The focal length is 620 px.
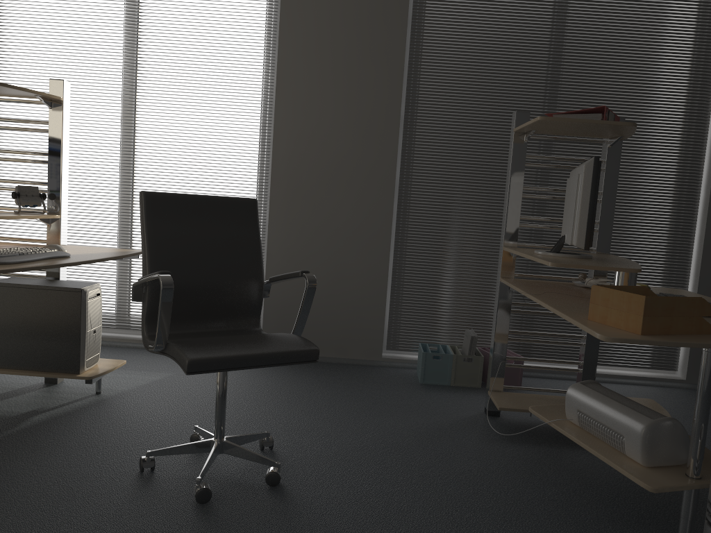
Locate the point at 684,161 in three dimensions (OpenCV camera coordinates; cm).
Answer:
(212, -68, 397)

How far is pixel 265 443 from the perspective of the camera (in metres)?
2.56

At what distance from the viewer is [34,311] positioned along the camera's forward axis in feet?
9.68

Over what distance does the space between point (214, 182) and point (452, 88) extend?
1649 millimetres

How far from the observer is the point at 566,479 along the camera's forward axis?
2504 millimetres

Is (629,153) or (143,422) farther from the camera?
(629,153)

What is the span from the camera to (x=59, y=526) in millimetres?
1909

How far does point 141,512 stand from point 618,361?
127 inches

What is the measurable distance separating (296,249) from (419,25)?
64.0 inches

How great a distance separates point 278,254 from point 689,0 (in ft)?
10.0

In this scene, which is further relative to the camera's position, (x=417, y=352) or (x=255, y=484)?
(x=417, y=352)

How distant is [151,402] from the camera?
3.06 meters

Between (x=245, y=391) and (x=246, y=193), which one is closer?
(x=245, y=391)

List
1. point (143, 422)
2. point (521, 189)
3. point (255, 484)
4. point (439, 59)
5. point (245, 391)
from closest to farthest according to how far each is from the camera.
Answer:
1. point (255, 484)
2. point (143, 422)
3. point (521, 189)
4. point (245, 391)
5. point (439, 59)

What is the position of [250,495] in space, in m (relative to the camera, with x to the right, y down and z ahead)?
(-0.37, 0.81, 2.18)

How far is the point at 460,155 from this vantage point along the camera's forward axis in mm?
3988

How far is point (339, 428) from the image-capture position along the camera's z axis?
2.89 meters

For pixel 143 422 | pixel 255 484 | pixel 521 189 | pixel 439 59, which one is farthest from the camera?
pixel 439 59

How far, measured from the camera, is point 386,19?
151 inches

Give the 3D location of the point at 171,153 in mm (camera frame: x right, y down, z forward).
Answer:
(-1237, -762, 4131)

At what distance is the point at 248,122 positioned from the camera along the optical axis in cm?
398

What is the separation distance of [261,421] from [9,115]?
2833 millimetres

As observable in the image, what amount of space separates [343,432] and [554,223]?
6.81ft
